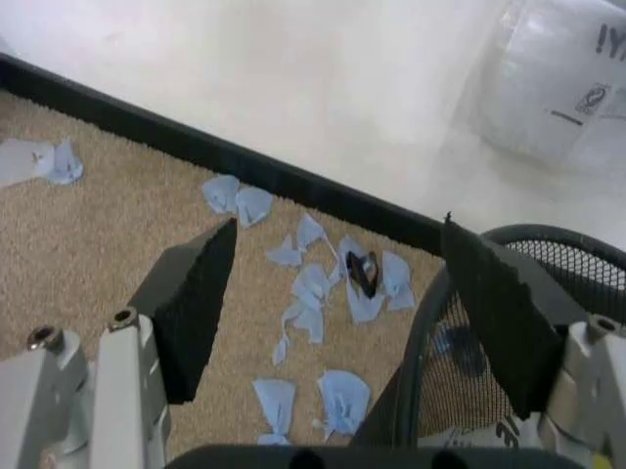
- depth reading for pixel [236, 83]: 42.1 cm
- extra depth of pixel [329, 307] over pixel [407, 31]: 10.0 cm
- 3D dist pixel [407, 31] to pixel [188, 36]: 26.4 cm
